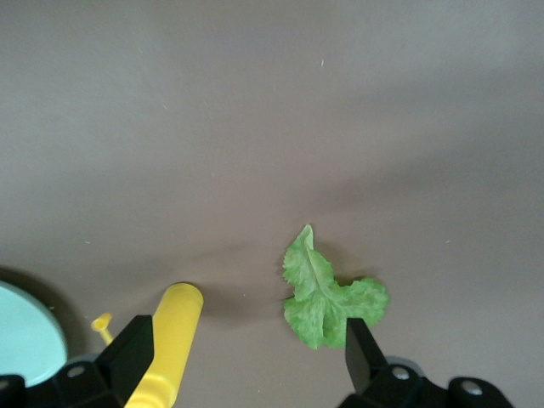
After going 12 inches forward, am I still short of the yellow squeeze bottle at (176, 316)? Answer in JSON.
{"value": false}
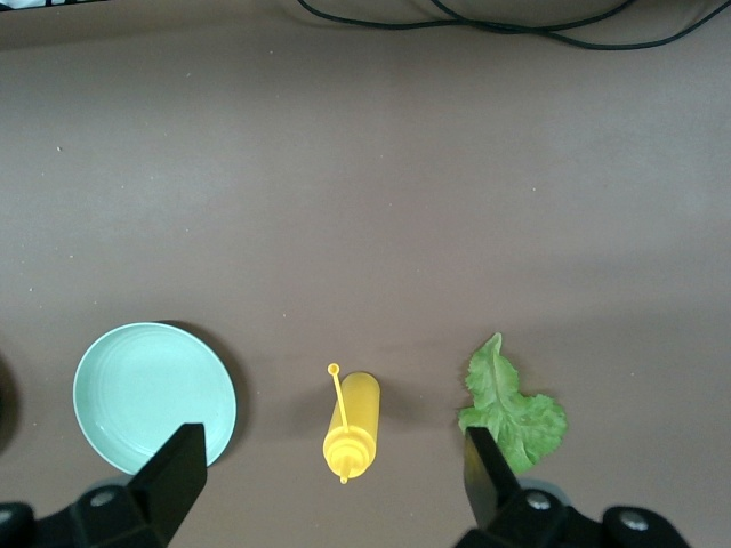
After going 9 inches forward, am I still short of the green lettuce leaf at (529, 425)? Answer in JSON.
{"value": true}
